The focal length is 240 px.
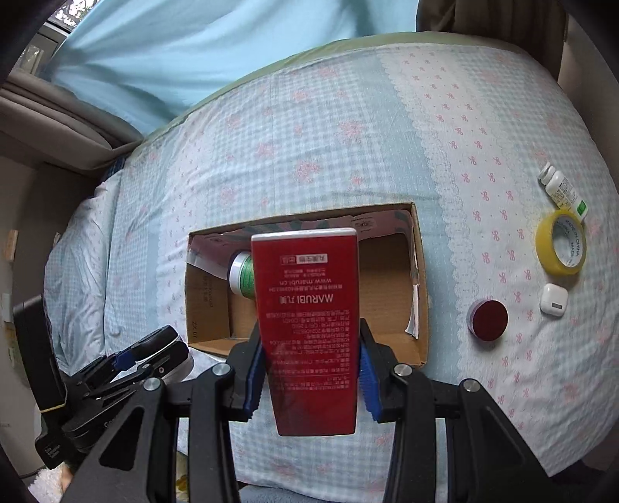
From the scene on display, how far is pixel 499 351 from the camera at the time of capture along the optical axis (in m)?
0.239

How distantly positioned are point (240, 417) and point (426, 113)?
461 mm

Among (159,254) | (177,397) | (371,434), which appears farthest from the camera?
(159,254)

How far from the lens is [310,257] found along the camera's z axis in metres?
0.090

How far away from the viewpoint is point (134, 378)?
0.120m

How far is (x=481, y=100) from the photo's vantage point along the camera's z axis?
0.900 ft

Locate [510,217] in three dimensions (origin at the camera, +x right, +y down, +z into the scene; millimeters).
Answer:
(298, -71, 254)

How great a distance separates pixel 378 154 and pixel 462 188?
0.143m

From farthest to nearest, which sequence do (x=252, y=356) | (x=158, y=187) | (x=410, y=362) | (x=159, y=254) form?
(x=158, y=187)
(x=159, y=254)
(x=410, y=362)
(x=252, y=356)

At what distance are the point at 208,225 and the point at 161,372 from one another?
0.352 m

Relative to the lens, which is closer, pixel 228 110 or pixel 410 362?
pixel 410 362

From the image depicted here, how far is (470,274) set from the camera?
0.904 feet

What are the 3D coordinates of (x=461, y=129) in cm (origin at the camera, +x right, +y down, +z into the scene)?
(25.5, -22.9, 29.1)

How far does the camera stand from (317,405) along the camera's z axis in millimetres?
99

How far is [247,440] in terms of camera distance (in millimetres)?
345

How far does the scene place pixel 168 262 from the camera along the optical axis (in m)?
0.483

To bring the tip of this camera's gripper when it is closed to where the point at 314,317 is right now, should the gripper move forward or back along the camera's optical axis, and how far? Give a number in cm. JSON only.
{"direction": "back", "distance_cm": 3.5}

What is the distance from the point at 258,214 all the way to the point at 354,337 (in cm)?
34.9

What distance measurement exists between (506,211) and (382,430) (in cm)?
37.6

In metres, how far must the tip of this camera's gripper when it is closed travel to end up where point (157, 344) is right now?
0.147

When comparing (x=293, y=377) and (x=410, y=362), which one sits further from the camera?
(x=410, y=362)

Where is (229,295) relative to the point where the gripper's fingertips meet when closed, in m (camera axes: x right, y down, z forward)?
(-0.143, 0.016, 0.269)

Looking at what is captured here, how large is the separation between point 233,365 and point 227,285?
34.0 centimetres

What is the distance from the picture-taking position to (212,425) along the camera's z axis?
5.0 centimetres

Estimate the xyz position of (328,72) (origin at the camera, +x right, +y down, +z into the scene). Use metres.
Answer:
(0.040, -0.432, 0.400)

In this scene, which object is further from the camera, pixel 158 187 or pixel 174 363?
pixel 158 187

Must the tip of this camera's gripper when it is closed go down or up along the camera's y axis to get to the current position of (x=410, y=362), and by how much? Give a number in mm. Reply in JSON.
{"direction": "down", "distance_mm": 59}
